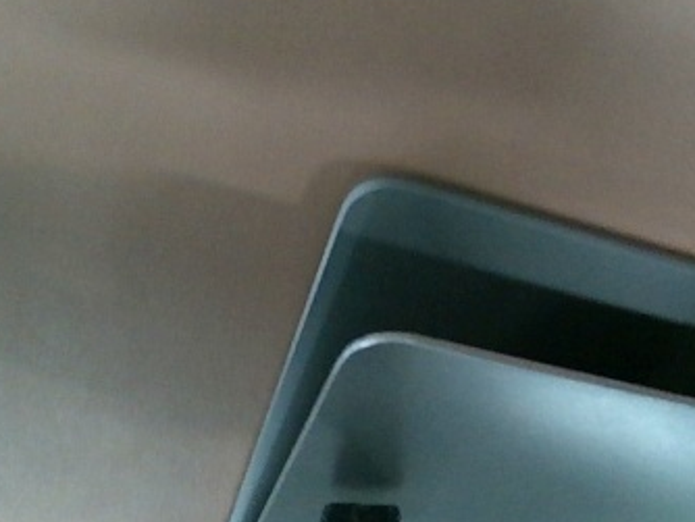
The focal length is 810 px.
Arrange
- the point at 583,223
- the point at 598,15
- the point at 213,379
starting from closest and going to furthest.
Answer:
the point at 598,15
the point at 583,223
the point at 213,379

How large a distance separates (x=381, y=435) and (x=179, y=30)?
3.45 inches

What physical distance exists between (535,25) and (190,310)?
0.097 m

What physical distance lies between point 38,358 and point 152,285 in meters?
0.035

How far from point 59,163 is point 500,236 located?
0.091m

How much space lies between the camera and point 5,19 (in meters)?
0.149

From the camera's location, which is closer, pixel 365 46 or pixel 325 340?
pixel 365 46

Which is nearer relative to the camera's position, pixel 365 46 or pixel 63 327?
pixel 365 46

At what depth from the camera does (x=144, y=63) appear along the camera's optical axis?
154 mm

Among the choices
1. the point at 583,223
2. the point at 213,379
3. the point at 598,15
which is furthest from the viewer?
the point at 213,379

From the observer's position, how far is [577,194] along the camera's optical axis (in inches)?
6.71

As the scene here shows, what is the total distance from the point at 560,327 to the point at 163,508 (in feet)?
0.383

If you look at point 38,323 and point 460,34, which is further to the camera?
point 38,323

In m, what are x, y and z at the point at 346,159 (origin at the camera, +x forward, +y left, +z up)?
(0.165, 0.000, 0.021)

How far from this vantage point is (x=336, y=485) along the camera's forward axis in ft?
0.569

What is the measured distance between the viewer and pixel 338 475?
0.562ft

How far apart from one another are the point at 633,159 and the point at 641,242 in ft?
0.071

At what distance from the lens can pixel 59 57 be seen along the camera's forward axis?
15.3 cm

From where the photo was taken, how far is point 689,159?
166 mm

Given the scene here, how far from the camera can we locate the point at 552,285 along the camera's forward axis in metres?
0.179

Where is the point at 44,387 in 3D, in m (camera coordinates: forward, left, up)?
(0.197, 0.071, -0.030)

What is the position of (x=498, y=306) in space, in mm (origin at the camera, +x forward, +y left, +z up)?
(182, -35, -10)

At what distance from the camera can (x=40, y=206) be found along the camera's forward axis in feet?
0.557
